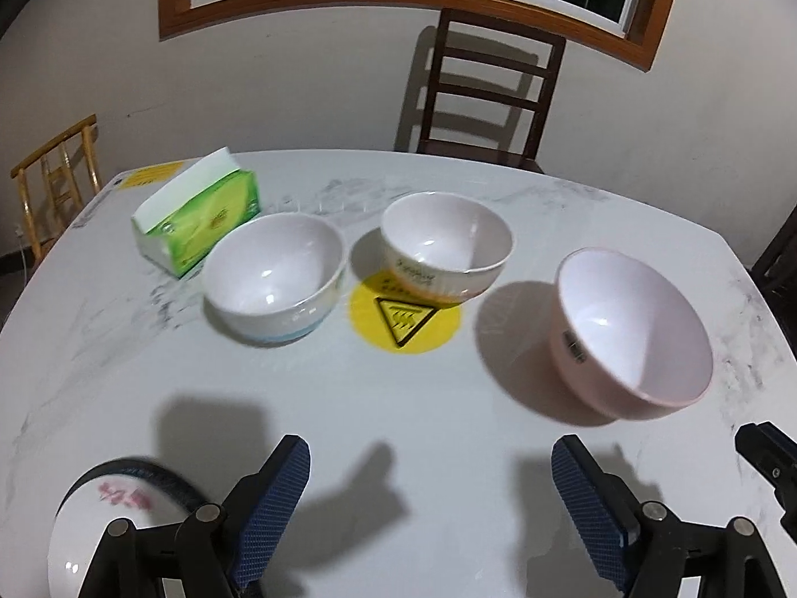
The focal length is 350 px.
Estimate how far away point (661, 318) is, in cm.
26.5
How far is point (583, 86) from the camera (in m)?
0.815
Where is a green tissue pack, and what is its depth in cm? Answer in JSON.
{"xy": [205, 201], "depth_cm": 28.5}
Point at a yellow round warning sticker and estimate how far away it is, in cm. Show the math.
Position in the image: (396, 320)
Endpoints: (352, 294), (447, 340)
Span in the image = √((447 − 352)² + (340 − 294)²) = 106 px
Actual span ≈ 9.5 cm
Depth = focal length × actual span / span in the image = 350 × 9.5 / 106 = 31.4 cm
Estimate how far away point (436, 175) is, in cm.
46.1
